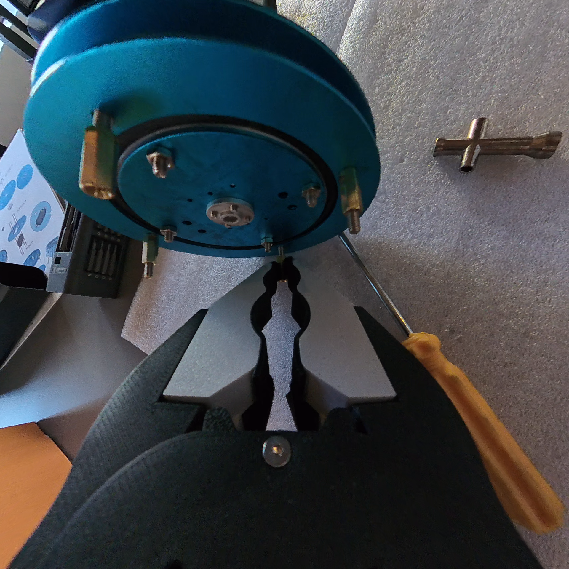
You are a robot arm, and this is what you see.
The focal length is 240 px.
Q1. the small brass standoff at 281,272 further than 3 in from cam
A1. yes

Q2. Checking: how far is the grey foam mat at 461,277 from my camera right now in inches?
A2. 4 in

Q3. the depth at the metal cross wrench at 495,146 in inches?
A3. 4 in

Q4. Quick one: how much further out is the printed sheet at 21,209 than the blue round turntable assembly at 200,101 in inches?
A4. 10 in

Q5. Please determine whether the dark bit case at 92,265 is closer to the camera than the yellow-handled screwdriver at 480,428.
A5. no

Q6. What's the camera depth reading for the spot at 144,355 in inches?
A6. 8 in

